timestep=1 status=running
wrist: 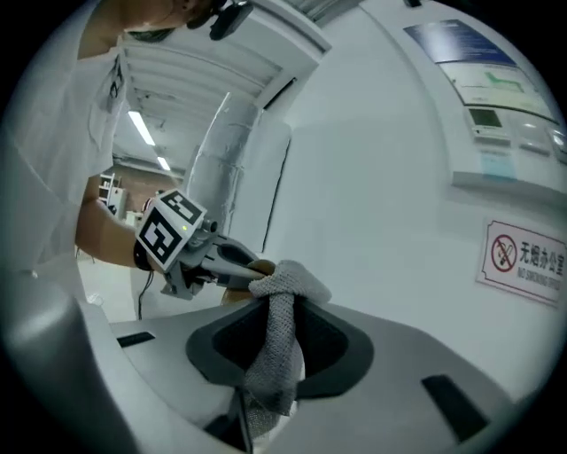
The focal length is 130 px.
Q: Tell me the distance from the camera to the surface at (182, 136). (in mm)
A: 2503
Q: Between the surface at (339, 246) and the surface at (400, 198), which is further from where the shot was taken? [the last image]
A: surface at (339, 246)
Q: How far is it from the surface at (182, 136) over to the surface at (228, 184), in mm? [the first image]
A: 3767
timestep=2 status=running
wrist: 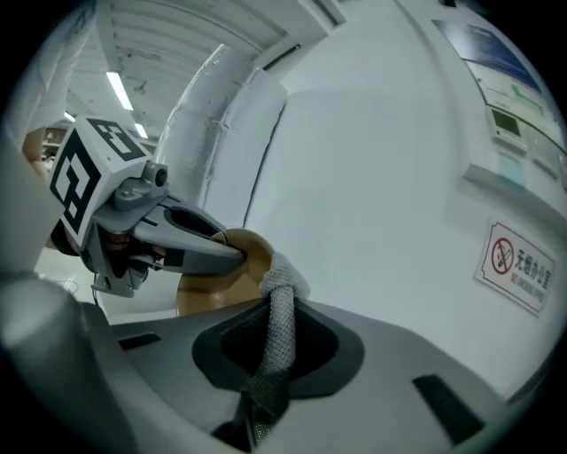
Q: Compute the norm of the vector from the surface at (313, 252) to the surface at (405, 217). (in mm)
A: 224
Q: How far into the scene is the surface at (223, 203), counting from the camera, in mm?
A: 463
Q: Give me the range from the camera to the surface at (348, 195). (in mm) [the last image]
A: 294
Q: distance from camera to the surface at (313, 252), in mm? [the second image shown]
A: 338
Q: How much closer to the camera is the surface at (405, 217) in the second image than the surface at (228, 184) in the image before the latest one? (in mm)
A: 280
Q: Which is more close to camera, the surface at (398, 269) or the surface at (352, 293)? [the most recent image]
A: surface at (398, 269)
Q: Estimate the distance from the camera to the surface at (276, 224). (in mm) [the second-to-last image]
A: 582
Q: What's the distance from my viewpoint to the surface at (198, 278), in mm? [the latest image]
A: 118
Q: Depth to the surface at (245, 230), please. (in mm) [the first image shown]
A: 565
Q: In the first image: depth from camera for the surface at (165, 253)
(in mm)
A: 125
